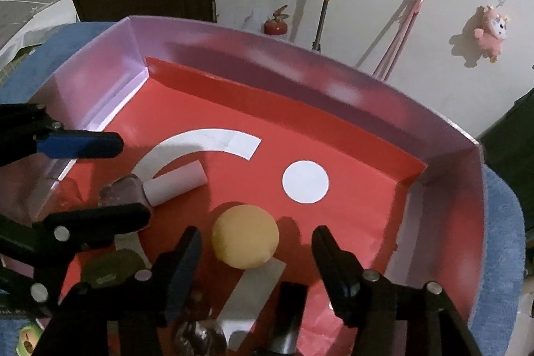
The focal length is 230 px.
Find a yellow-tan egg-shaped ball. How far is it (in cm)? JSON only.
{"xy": [246, 232], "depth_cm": 12.8}
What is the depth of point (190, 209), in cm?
15.0
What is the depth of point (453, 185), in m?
0.11
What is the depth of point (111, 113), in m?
0.19
